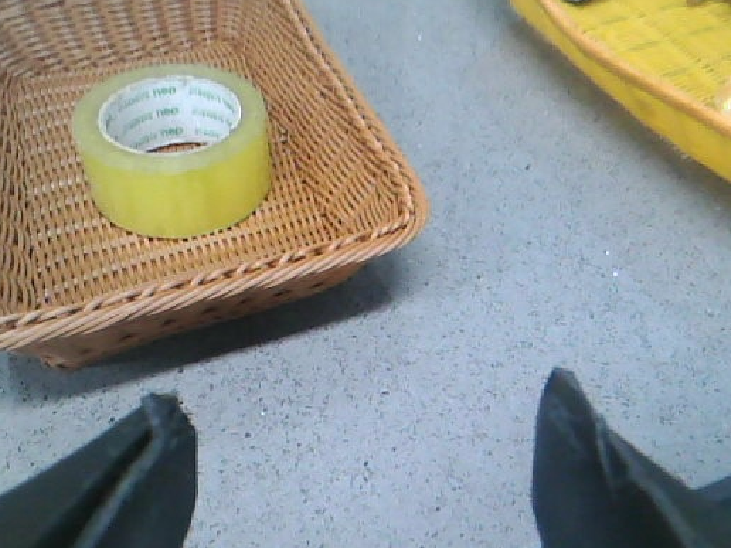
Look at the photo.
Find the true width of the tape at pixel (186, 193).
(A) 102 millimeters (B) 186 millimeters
(A)
